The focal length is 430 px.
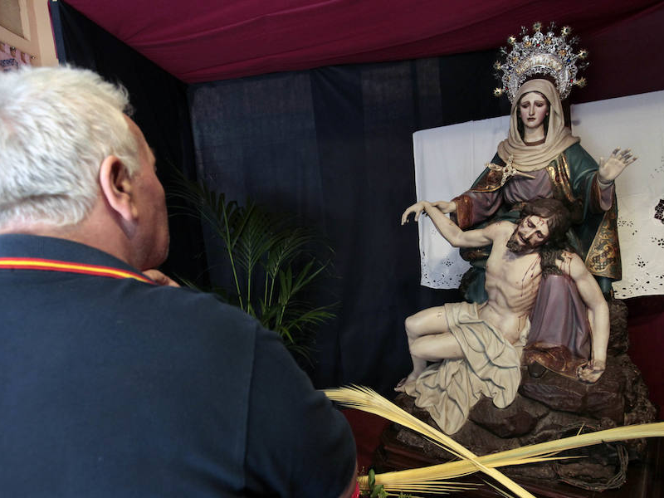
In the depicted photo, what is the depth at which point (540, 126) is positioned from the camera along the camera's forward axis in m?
2.12

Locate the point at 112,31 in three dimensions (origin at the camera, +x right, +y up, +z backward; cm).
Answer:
(-122, 121, -241)

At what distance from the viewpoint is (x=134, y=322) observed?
54 cm

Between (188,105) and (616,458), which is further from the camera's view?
(188,105)

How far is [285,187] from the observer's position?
128 inches

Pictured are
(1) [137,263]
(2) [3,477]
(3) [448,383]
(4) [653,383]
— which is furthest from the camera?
(4) [653,383]

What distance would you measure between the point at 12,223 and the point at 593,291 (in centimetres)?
213

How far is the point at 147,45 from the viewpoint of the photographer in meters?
2.56

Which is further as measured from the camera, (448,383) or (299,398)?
(448,383)

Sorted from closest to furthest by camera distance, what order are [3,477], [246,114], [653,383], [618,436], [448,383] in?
1. [3,477]
2. [618,436]
3. [448,383]
4. [653,383]
5. [246,114]

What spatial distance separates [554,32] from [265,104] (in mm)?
1911

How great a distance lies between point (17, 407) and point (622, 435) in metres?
2.00

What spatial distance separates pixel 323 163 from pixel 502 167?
1.35m

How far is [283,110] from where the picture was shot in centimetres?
318

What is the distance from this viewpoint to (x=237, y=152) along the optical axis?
10.9 ft

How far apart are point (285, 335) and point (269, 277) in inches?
22.5

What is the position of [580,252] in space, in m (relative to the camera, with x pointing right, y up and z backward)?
(1.20, -0.02, -2.10)

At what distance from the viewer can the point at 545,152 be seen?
2.11m

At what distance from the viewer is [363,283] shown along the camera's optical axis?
10.6 feet

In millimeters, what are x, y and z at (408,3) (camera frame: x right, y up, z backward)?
(384, 1229, -2170)

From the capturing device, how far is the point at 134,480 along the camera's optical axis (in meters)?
0.52

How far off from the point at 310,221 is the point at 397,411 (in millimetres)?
1614

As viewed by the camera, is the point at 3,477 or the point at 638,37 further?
the point at 638,37
